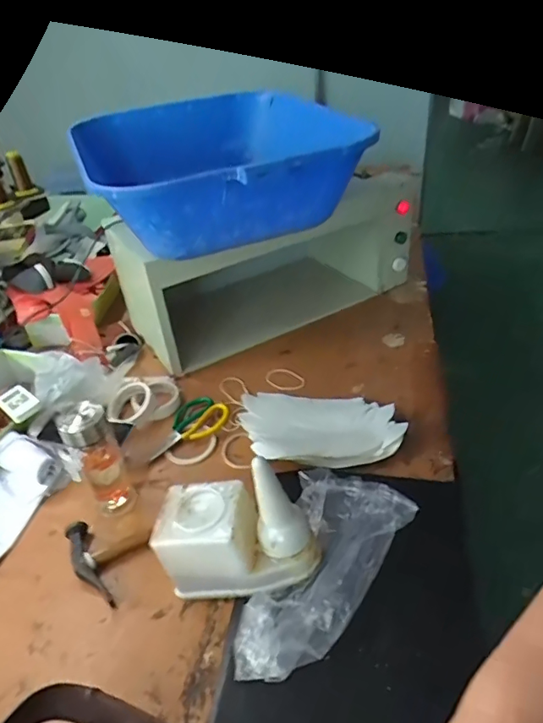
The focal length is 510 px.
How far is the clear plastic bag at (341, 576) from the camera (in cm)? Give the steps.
Edges: (356, 477), (269, 683)
Physical size ≈ 30.7 cm
Size in pixels = √((356 - 269)² + (683 - 477)²) = 224 px
Depth = focal length × physical size / size in pixels = 510 × 30.7 / 224 = 69.9 cm
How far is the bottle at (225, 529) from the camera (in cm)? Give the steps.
Edges: (158, 559), (303, 512)
Physical size ≈ 20.4 cm
Size in pixels = √((303 - 158)² + (559 - 512)²) = 152 px
Depth = focal length × physical size / size in pixels = 510 × 20.4 / 152 = 68.4 cm
